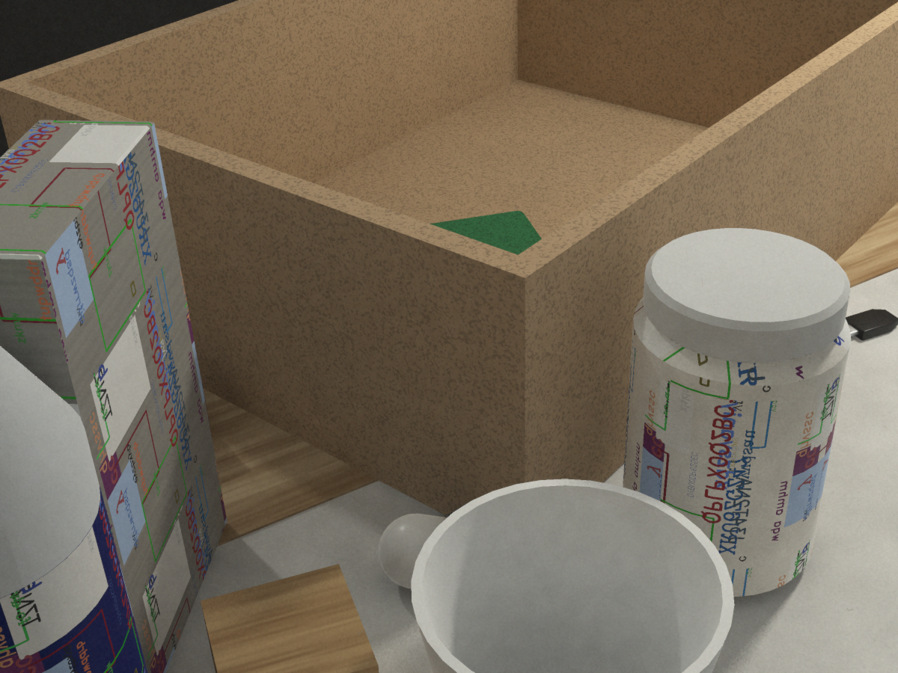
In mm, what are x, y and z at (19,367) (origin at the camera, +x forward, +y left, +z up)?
(280, 103, -7)

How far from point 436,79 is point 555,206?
0.499 ft

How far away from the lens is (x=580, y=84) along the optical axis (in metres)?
0.805

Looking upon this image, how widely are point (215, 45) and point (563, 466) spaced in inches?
12.40

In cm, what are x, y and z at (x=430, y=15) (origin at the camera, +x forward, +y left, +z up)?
(73.9, 1.2, 20.4)

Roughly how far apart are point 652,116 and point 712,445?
442 mm

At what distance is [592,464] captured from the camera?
17.87 inches

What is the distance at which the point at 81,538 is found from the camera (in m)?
0.285

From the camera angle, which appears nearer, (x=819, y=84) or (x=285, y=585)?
(x=285, y=585)

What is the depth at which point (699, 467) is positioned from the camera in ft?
1.247

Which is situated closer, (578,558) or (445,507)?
(578,558)

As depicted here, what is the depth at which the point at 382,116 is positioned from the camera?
73.5 centimetres

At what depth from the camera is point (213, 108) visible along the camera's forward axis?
62.4 centimetres

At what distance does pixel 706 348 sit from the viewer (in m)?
0.359

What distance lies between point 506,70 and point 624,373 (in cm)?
42.5

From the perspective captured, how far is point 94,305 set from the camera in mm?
324

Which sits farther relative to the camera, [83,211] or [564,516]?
[564,516]
